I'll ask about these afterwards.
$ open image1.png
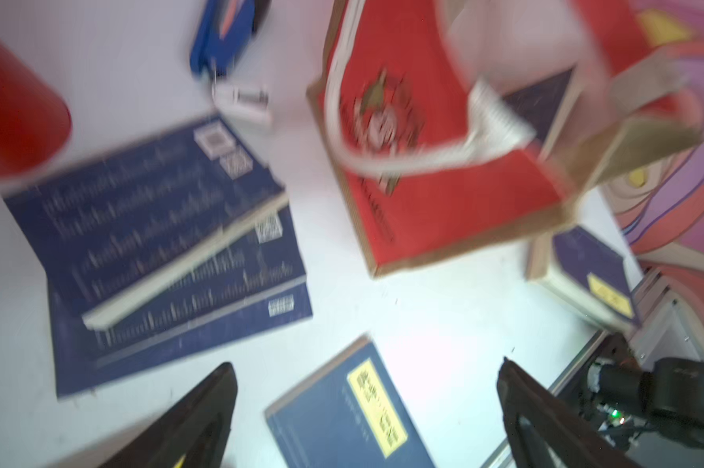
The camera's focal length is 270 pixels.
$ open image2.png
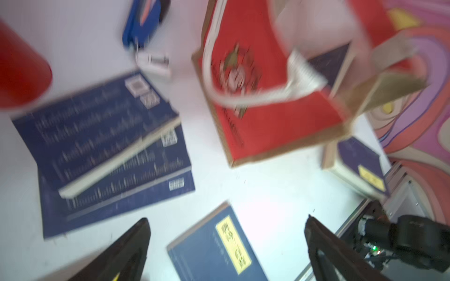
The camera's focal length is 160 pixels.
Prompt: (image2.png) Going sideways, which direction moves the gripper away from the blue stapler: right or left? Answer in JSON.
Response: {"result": "right"}

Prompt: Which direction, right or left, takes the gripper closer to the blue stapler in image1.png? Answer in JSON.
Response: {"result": "left"}

